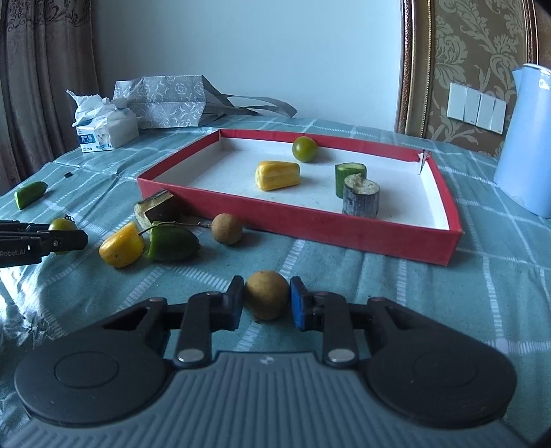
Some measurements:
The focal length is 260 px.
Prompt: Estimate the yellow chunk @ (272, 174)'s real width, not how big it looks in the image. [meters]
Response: 0.029 m.

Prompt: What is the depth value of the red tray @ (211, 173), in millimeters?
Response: 323 mm.

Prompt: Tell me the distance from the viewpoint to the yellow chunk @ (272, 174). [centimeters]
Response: 26.8 cm.

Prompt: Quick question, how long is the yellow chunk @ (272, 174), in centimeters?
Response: 4.9 cm.

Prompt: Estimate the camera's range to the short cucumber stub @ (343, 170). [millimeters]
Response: 243 mm.

